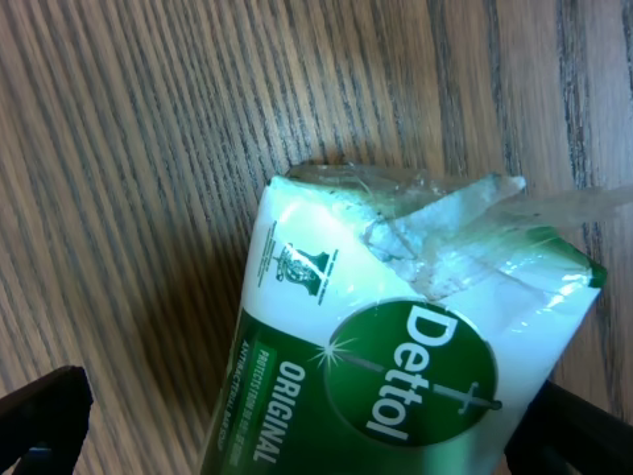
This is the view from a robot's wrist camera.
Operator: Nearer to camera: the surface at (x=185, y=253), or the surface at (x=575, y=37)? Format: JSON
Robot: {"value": "surface at (x=575, y=37)"}
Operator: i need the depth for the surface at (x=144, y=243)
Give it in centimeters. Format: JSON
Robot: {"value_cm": 10.6}
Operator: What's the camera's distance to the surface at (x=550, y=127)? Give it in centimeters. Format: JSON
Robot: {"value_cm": 8.6}
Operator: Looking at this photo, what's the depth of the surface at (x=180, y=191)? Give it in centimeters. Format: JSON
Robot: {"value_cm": 10.1}
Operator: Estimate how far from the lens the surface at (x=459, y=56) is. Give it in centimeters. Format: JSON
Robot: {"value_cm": 8.5}
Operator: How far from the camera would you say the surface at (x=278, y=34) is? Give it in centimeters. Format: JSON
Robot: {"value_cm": 8.8}
